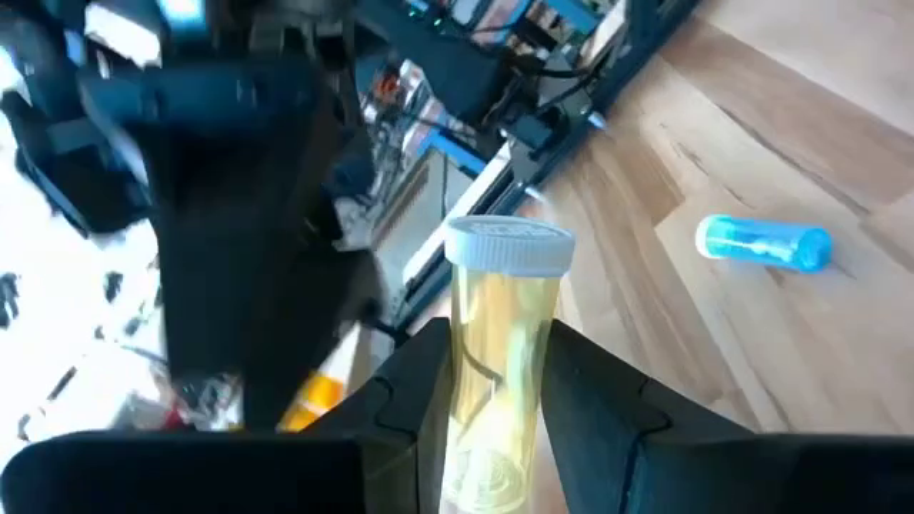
Seen from the camera, does the pale yellow bottle at pixel [509, 252] have to move closer or farther to get over to the translucent blue bottle at pixel [786, 244]? Answer: farther
If the robot picked up the translucent blue bottle at pixel [786, 244], which horizontal direction would it need to carry it to reach the pale yellow bottle at pixel [509, 252]? Answer: left
Is the translucent blue bottle at pixel [786, 244] wider than 2 inches across? Answer yes or no. Answer: no
